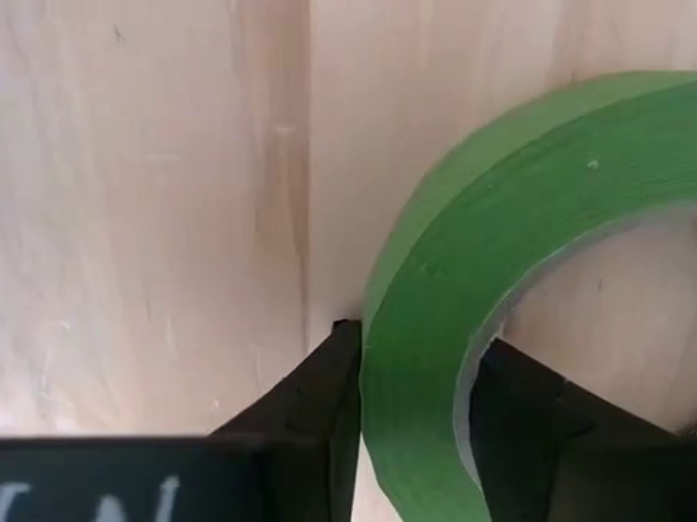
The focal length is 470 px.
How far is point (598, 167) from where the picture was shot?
0.071 meters

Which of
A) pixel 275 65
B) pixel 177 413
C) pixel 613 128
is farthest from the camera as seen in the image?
pixel 177 413

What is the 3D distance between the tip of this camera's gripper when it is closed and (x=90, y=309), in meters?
0.076

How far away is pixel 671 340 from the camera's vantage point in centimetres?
11.1

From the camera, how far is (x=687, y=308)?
0.108m

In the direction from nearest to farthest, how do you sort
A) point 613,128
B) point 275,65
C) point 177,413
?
point 613,128
point 275,65
point 177,413

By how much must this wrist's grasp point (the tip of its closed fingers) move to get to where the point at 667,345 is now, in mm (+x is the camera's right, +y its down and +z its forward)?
(64, 1, 3)

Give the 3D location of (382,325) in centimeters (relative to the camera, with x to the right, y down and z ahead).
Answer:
(0.6, 1.1, 8.2)

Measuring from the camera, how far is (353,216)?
0.335 feet

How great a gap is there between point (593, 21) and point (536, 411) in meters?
0.073

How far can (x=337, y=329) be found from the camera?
102mm

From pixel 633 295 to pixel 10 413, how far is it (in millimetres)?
159

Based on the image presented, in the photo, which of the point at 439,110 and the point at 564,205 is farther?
the point at 439,110

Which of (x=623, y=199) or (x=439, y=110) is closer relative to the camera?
(x=623, y=199)

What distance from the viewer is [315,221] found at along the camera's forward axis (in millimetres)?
103

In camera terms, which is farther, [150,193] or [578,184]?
[150,193]

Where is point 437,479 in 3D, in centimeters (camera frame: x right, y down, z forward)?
(1.8, 4.4, 9.4)

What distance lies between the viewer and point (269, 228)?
104 millimetres

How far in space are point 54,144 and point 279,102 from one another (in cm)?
4.7

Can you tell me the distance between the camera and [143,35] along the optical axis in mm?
90

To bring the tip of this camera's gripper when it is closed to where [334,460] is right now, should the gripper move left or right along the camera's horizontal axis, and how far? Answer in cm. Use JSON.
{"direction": "left", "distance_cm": 1.7}

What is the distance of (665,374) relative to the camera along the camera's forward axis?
115mm

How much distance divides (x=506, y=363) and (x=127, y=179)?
0.084 m

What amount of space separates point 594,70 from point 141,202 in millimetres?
97

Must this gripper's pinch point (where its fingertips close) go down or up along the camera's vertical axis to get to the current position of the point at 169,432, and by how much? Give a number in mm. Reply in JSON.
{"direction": "down", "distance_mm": 25}

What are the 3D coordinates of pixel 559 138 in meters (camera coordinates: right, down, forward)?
(0.032, -0.019, 0.070)
